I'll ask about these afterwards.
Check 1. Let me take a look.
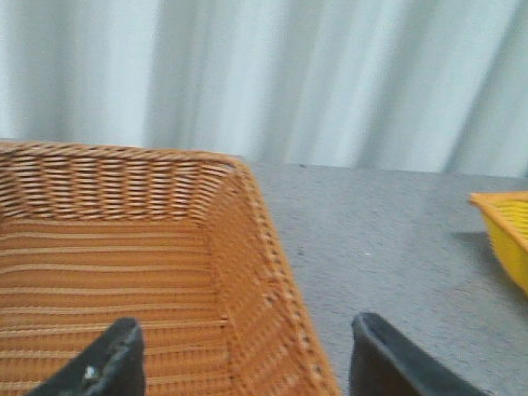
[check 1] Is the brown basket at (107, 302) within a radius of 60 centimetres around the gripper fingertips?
yes
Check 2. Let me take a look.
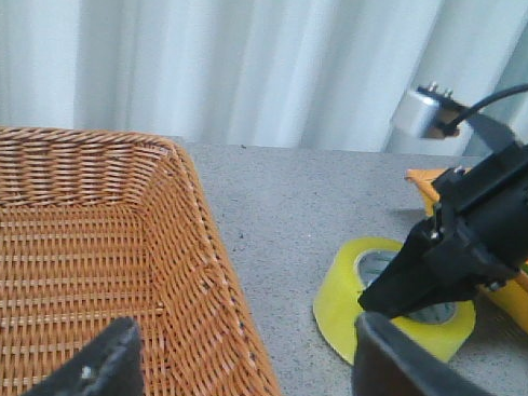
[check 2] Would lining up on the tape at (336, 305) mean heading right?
yes
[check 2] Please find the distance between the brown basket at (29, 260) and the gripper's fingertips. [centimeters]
About 31.0 centimetres.
